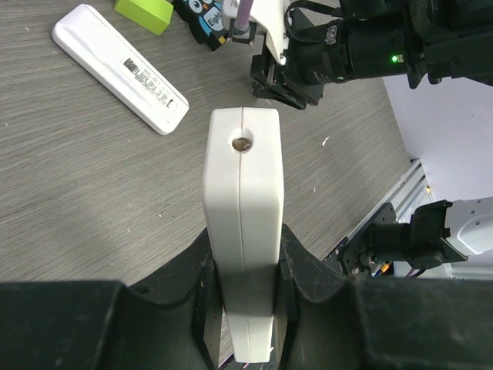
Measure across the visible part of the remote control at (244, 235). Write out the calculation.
Actual size ≈ 1.9 cm
Opposite edges: (209, 235), (280, 235)
Size in pixels = 280 − 209 = 71 px
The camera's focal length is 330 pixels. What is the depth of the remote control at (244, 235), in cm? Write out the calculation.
Depth = focal length × actual size ÷ size in pixels = 330 × 1.9 ÷ 71 = 8.8 cm
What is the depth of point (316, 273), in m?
0.086
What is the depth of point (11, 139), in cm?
25.7
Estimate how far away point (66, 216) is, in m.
0.275
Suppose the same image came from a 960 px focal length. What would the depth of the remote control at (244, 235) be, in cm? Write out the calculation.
Depth = focal length × actual size ÷ size in pixels = 960 × 1.9 ÷ 71 = 25.7 cm
